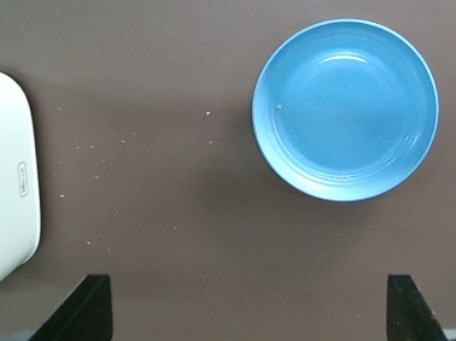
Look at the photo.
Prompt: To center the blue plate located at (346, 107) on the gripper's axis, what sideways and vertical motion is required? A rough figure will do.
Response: Right 8 centimeters, up 3 centimeters

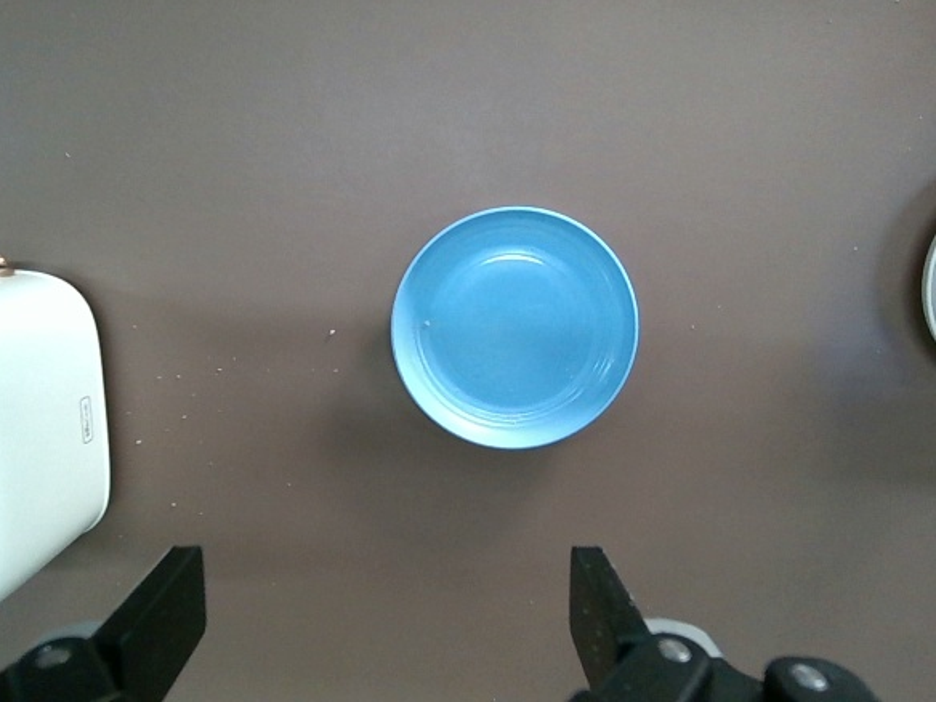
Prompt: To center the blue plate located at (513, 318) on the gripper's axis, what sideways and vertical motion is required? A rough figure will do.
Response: Right 8 centimeters, up 4 centimeters

